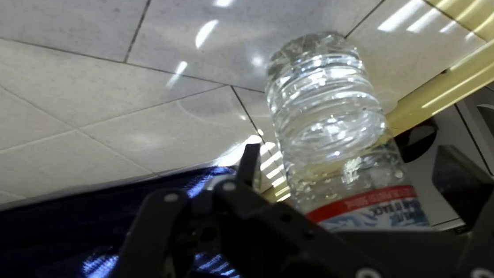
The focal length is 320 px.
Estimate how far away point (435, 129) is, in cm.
142.4
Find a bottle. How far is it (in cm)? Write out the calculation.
Position in the image: (313, 89)
Edge pixels: (283, 164), (386, 122)
Size in the image = sqrt((386 - 283)^2 + (164 - 122)^2) = 111 px
Physical size ≈ 5.9 cm
Depth = focal length * physical size / size in the image = 320 * 5.9 / 111 = 17.0 cm
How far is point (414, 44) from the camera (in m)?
0.219
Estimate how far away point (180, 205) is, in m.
0.103
